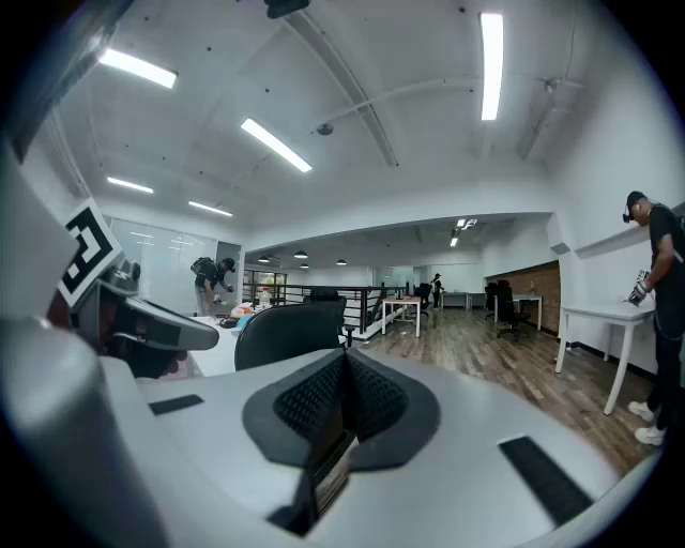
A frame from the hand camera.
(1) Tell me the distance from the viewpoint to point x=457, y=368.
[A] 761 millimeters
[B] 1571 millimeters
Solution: B
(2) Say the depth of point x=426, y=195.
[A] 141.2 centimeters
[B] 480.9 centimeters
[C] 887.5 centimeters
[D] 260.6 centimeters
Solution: D
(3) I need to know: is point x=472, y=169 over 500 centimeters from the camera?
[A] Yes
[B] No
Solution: B
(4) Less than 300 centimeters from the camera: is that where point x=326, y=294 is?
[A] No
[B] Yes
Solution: B
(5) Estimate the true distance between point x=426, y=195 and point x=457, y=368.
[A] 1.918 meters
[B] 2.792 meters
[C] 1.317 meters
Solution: B
